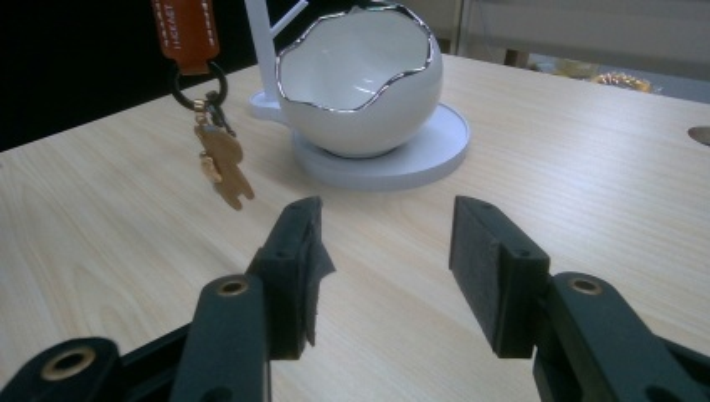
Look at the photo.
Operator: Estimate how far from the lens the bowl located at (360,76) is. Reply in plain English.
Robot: The bowl located at (360,76) has a depth from the camera of 13.1 inches.
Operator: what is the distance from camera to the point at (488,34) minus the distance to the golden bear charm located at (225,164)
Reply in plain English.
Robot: How much farther the point at (488,34) is than the golden bear charm located at (225,164) from the camera: 55.3 inches.
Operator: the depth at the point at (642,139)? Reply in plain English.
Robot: From the viewpoint of this photo, the point at (642,139) is 13.4 inches away.
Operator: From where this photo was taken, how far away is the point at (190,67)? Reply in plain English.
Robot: The camera is separated from the point at (190,67) by 6.7 inches.
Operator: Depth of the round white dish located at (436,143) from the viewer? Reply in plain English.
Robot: The round white dish located at (436,143) sits 12.7 inches from the camera.
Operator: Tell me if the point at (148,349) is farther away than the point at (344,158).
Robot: no
